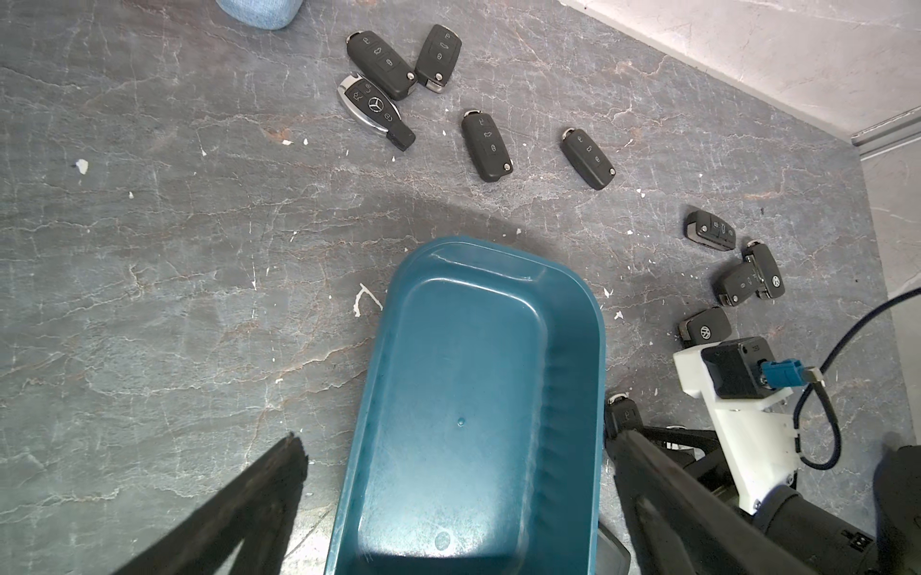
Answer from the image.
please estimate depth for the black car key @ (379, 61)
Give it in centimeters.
That's 28.7 cm.
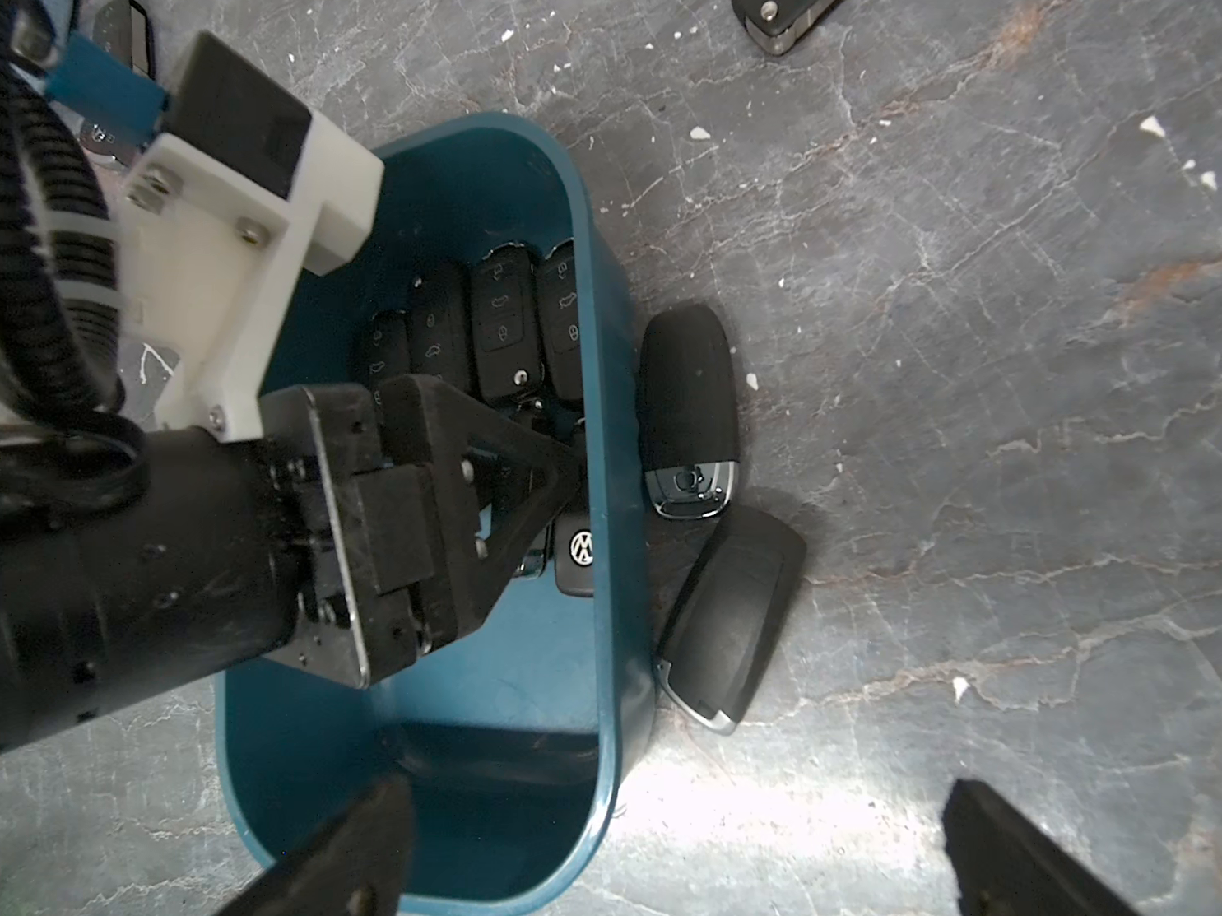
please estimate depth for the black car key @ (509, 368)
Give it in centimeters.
That's 23.4 cm.
